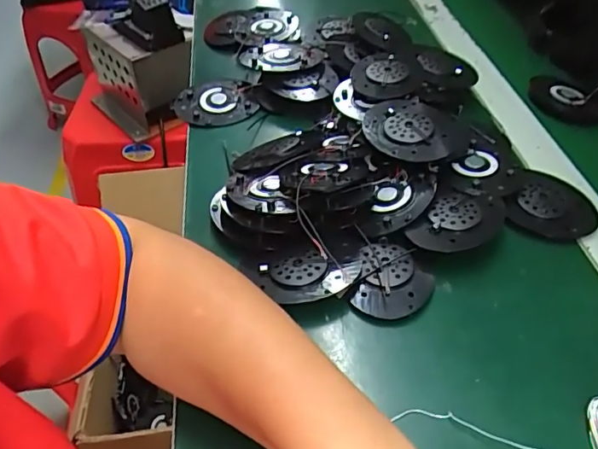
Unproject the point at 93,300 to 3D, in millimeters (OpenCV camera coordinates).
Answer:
(-99, 36, 252)

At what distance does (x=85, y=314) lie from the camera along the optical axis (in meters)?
0.250

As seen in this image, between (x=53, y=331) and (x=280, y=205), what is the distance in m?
0.176

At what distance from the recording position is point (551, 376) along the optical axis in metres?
0.305

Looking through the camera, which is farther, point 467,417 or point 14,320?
point 467,417

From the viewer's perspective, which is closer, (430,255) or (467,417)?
(467,417)

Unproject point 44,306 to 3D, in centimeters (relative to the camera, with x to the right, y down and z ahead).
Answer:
(-11.1, 3.6, 23.0)

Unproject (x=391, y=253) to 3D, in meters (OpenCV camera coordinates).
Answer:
(0.066, 0.021, 0.364)

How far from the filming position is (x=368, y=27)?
547mm

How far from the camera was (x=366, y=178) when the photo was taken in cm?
39.0

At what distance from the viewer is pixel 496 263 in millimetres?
358

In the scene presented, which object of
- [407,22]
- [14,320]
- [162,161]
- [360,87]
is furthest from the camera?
[162,161]

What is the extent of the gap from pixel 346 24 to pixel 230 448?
45.8 centimetres

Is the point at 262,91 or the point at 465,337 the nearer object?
the point at 465,337

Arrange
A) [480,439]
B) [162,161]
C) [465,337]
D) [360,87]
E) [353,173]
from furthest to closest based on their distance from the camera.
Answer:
[162,161] > [360,87] > [353,173] > [465,337] > [480,439]

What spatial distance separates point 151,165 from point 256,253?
0.642 m

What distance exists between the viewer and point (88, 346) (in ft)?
0.855

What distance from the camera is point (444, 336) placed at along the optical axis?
0.333m

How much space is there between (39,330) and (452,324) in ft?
0.794

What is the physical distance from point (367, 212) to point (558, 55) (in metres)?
0.411

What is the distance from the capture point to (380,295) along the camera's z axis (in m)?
0.347

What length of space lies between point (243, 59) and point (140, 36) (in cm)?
40.9

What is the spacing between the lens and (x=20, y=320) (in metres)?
0.226
